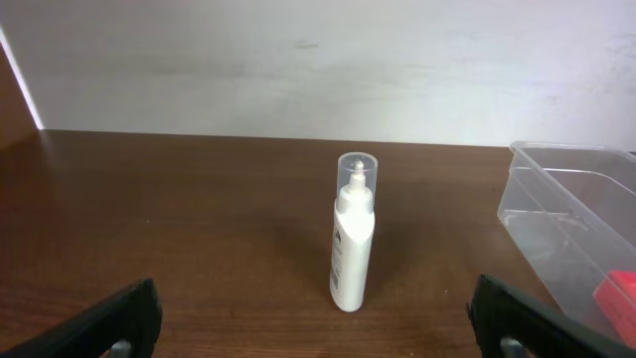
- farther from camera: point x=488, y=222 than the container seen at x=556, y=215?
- Yes
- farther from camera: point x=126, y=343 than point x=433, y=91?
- No
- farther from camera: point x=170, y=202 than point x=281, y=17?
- No
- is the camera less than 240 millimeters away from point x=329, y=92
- No
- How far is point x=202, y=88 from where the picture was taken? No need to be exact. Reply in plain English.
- Point x=202, y=88 sits about 579 millimeters away.
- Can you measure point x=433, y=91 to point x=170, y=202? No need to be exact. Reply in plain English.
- Estimated: 467 millimeters.
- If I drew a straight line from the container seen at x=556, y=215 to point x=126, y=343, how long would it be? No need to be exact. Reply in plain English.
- ~355 millimeters
